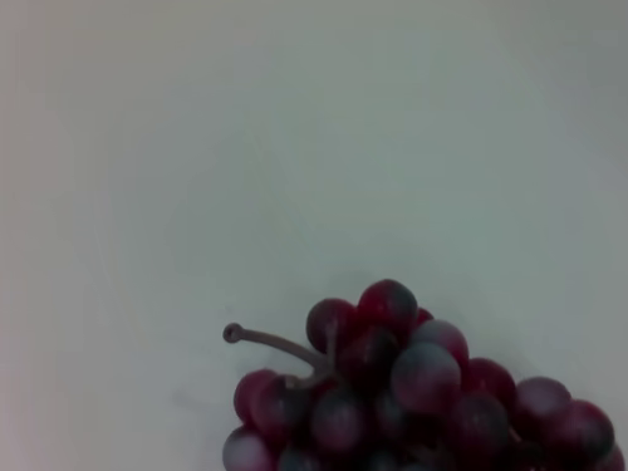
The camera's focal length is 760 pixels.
What's the depth of point (528,86) in this frame? (Unit: cm)
=> Seen from the camera, point (528,86) lies at a depth of 30.5 cm.
Now determine: point (438,165) or the grape near (425,435), which is farther from the camera?
=> Of point (438,165) and the grape near (425,435), the one farther from the camera is point (438,165).
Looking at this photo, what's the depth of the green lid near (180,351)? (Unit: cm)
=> I don't see any green lid in this image.
I'd like the distance from the camera to point (480,386). (Unit: cm)
=> Point (480,386) lies at roughly 20.9 cm from the camera.
